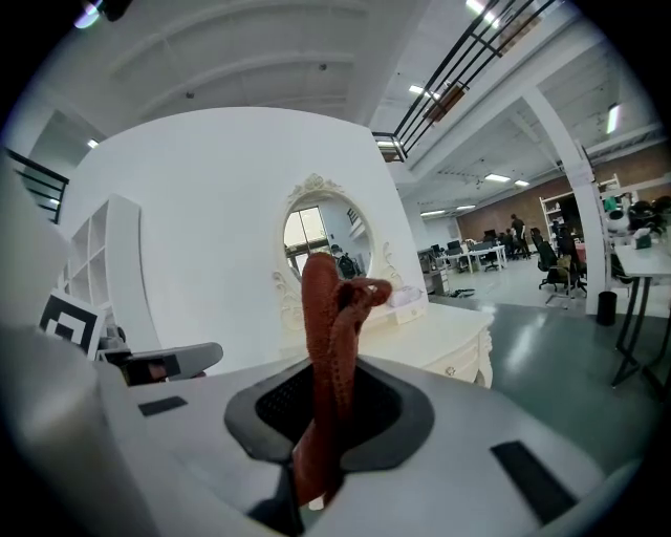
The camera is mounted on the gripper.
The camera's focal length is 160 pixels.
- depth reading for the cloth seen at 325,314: 3.7 inches
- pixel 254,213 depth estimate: 27.8 inches
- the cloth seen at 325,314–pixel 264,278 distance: 27.2 inches
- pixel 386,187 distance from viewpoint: 34.4 inches
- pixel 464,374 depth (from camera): 17.2 inches
